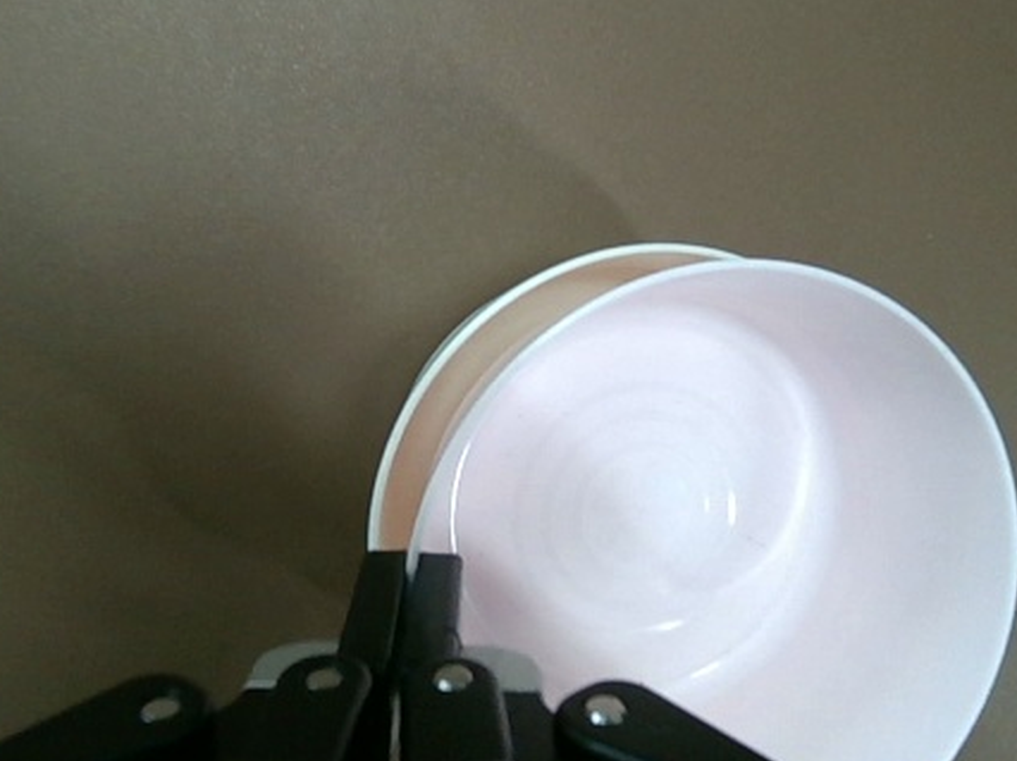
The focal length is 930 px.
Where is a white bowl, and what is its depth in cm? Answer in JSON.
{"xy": [724, 492], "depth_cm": 20.3}
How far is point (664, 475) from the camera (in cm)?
20.2
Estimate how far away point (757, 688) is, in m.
0.191
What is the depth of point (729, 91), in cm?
23.3
